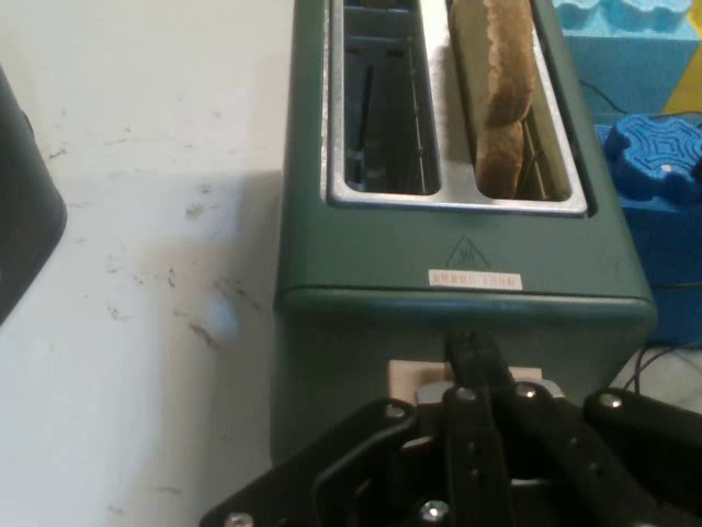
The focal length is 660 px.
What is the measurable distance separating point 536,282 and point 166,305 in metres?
0.235

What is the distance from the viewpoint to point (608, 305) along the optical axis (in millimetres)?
212

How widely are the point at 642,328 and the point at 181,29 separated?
0.447 meters

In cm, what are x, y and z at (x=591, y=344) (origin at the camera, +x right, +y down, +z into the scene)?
(7.9, 2.7, 22.1)

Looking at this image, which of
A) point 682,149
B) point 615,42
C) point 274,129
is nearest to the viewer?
point 274,129

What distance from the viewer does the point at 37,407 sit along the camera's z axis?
33.6 centimetres

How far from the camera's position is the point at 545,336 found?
0.217 meters

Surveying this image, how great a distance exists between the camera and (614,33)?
1.030 m

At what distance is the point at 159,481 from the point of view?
1.050 ft

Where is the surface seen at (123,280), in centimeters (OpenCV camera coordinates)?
(-13.3, 1.0, 38.7)

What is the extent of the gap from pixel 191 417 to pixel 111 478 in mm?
46

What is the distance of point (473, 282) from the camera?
0.689ft

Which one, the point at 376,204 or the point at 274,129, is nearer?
the point at 376,204

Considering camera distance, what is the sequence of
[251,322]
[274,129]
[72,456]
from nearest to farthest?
[72,456] → [251,322] → [274,129]

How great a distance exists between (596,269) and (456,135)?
2.87 inches

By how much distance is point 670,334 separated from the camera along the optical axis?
1.021 meters

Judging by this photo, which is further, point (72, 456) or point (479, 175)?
point (72, 456)

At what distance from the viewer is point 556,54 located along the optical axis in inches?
11.38

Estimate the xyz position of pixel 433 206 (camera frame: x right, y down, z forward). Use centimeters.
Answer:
(2.8, -1.9, 22.8)

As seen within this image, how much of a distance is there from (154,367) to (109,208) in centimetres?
12.0

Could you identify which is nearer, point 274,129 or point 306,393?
point 306,393

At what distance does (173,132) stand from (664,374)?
87.6cm

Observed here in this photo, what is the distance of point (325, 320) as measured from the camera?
207mm
